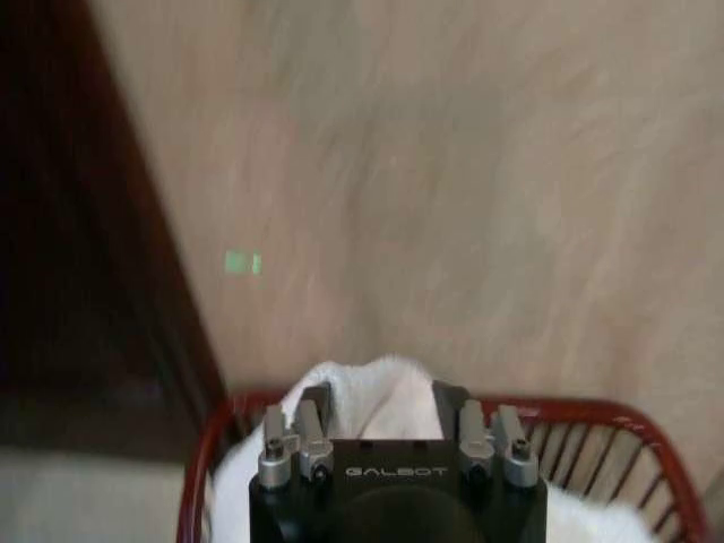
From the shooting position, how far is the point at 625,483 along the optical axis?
37.5 centimetres

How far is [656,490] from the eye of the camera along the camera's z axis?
0.37 meters

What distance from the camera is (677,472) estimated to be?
35.1cm
